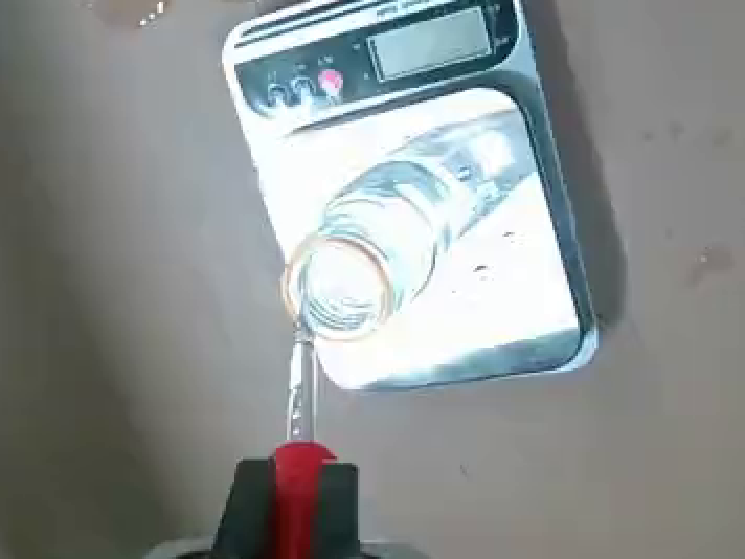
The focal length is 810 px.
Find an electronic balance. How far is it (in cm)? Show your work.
Pixel: (392, 107)
Opposite edges: (272, 225), (555, 150)
Apparent span = √((555 - 272)² + (225 - 150)²) = 293 px
Actual span ≈ 14.1 cm
Distance from the camera = focal length · actual span / apparent span = 810 · 14.1 / 293 = 39.0 cm
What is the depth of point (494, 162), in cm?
36.2
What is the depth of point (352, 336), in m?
0.296
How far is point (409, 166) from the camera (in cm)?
36.8
